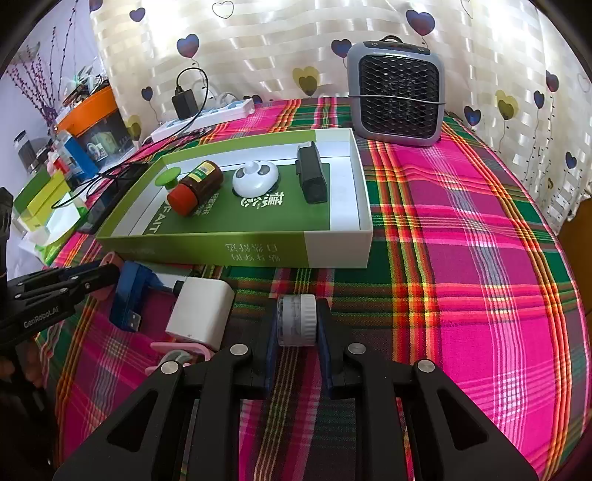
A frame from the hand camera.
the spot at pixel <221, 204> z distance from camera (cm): 20
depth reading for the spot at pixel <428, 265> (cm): 13
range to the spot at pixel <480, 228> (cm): 14
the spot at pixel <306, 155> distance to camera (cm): 19
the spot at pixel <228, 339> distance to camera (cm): 12
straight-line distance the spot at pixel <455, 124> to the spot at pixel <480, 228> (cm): 30
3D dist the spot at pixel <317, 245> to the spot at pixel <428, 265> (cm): 8
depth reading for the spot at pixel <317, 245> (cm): 13
